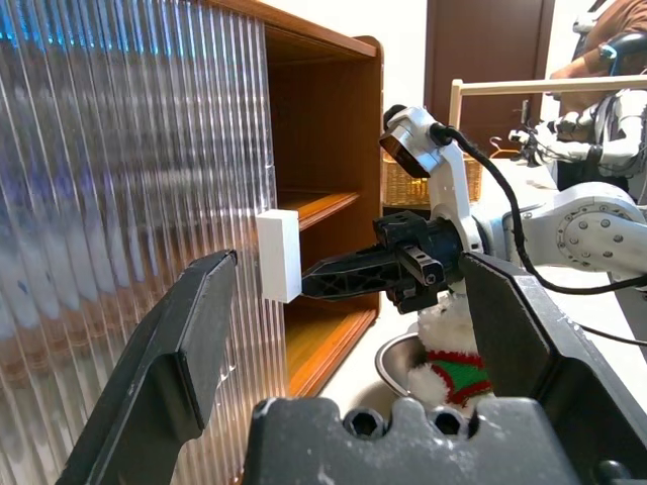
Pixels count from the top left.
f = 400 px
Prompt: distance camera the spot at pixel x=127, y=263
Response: 18.1 cm

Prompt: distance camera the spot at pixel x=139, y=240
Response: 18.5 cm

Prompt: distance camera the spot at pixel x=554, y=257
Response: 29.3 cm

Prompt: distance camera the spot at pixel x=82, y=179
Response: 15.8 cm

